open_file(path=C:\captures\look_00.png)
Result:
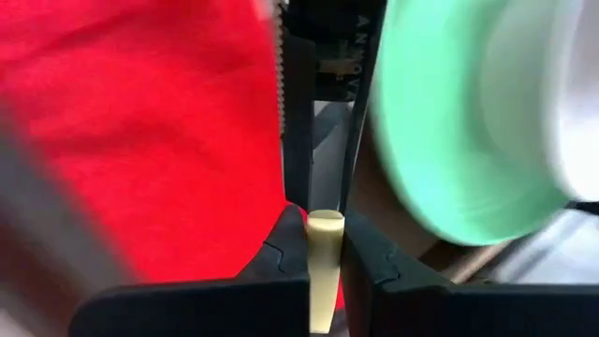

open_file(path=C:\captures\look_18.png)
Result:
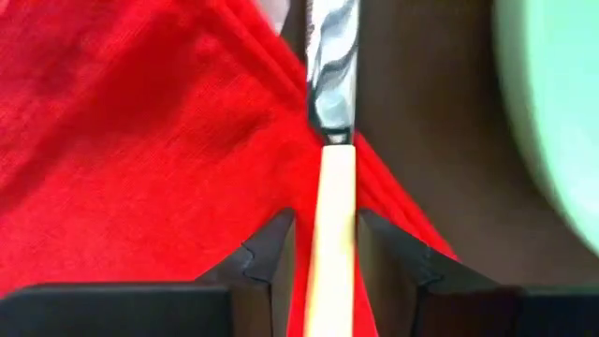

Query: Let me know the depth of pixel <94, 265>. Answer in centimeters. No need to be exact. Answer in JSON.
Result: {"result_cm": 10}
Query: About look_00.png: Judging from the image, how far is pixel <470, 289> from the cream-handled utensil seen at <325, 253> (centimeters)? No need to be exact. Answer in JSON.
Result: {"result_cm": 5}
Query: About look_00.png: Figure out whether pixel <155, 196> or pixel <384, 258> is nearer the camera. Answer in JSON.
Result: {"result": "pixel <384, 258>"}
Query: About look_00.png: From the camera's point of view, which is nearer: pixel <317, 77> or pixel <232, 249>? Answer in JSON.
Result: {"result": "pixel <317, 77>"}
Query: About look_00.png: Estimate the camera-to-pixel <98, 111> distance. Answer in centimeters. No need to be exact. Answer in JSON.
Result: {"result_cm": 14}
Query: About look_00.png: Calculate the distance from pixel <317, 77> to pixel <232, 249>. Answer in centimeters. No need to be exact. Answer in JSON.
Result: {"result_cm": 13}
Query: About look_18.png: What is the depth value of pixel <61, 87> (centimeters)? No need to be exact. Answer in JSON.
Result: {"result_cm": 8}
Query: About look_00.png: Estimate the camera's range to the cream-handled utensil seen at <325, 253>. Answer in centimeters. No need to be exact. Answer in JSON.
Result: {"result_cm": 9}
